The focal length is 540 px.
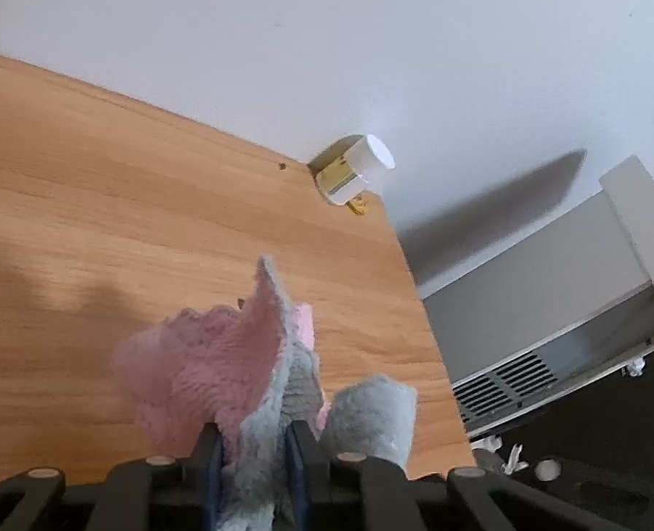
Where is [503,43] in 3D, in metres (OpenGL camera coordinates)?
(0.158, 0.194, -0.436)

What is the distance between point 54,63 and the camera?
1.032 ft

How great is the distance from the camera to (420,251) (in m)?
0.764

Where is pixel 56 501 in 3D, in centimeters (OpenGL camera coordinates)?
(-4.5, -3.9, -7.7)

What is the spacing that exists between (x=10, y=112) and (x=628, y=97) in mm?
625

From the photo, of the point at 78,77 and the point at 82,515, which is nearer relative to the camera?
the point at 82,515

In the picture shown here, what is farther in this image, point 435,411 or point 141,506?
point 435,411

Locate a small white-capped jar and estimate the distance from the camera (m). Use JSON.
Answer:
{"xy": [356, 167], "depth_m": 0.486}

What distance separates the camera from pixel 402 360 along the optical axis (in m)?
0.467

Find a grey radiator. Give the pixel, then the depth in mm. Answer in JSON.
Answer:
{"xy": [584, 316], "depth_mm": 533}

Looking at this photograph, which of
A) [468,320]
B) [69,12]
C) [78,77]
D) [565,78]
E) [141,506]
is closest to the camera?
[141,506]

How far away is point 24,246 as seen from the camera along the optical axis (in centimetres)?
24.4

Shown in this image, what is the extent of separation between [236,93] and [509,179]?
15.63 inches

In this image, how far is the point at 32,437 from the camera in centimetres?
20.1

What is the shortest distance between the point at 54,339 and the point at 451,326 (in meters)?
0.532

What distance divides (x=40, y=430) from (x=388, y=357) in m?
0.304

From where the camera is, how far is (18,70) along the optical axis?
0.294m

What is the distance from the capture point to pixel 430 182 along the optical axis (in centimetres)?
61.4

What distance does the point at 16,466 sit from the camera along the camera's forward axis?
18.8cm
